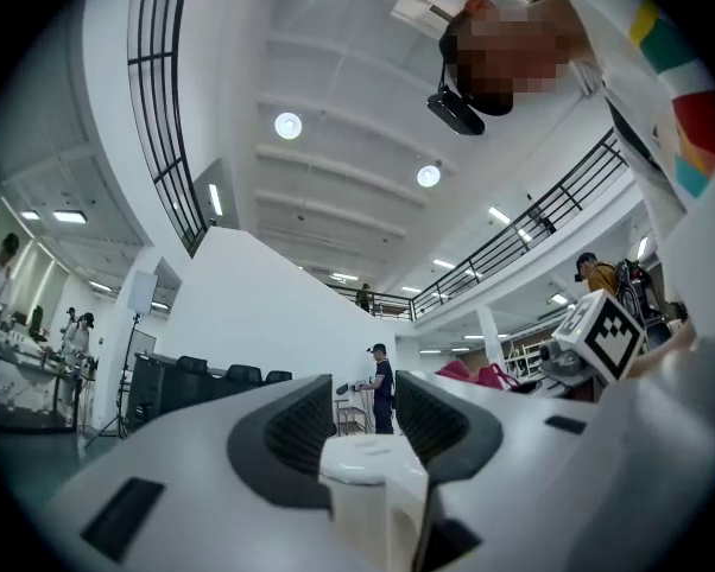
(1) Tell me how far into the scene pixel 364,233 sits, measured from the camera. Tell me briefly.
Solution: Pixel 364,233 lies at roughly 7.1 m from the camera.
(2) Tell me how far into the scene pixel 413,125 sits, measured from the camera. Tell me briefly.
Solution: Pixel 413,125 lies at roughly 3.7 m from the camera.
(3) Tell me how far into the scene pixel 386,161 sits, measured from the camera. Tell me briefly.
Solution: Pixel 386,161 lies at roughly 4.7 m from the camera.
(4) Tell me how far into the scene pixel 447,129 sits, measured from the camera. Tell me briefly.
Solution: Pixel 447,129 lies at roughly 3.7 m from the camera.
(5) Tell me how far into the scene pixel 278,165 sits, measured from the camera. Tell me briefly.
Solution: Pixel 278,165 lies at roughly 4.7 m from the camera.
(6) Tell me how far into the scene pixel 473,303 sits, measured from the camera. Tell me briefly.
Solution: Pixel 473,303 lies at roughly 4.0 m from the camera.
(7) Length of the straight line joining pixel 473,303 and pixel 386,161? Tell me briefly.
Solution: distance from pixel 473,303 to pixel 386,161 is roughly 4.7 m
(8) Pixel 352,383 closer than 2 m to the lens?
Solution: No
